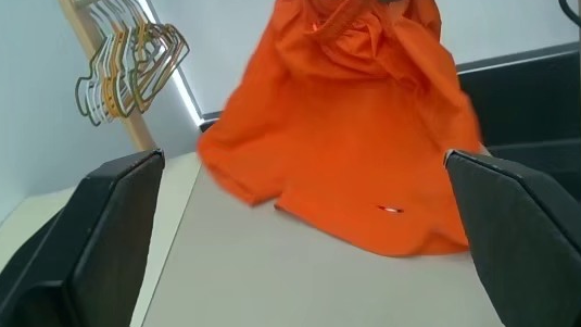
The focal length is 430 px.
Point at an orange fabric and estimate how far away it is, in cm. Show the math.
Position in the image: (348, 109)
Edge pixels: (252, 57), (479, 146)
Span in pixels = √((479 − 252)² + (146 − 57)²) = 244 px
True span ≈ 27.9 cm
Depth = focal length × true span ÷ span in pixels = 430 × 27.9 ÷ 244 = 49.2 cm
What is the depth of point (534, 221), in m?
0.072
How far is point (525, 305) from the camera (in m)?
0.075
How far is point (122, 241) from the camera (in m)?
0.075
